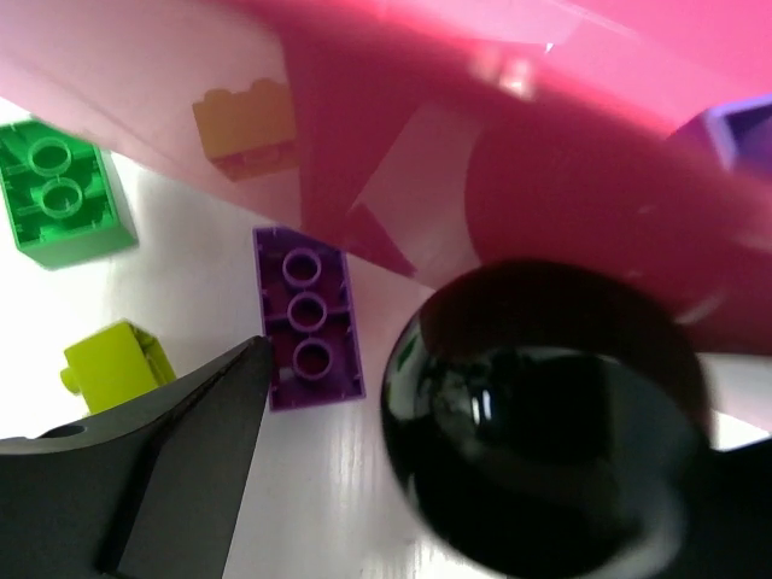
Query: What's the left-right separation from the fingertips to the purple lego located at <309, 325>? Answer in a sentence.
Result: For the fingers to line up with the purple lego located at <309, 325>, the hand should shift 2.0 centimeters left.
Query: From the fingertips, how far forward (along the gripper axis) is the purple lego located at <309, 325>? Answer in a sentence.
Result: Measured along the approach axis, the fingertips are short of the purple lego located at <309, 325> by 1.3 centimeters.
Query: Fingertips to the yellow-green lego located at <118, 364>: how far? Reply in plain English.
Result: Straight-line range from the fingertips to the yellow-green lego located at <118, 364>: 7.3 centimeters.
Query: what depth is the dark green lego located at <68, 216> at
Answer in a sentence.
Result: The dark green lego located at <68, 216> lies at roughly 15.5 centimeters from the camera.
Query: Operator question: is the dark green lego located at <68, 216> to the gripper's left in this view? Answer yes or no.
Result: Yes
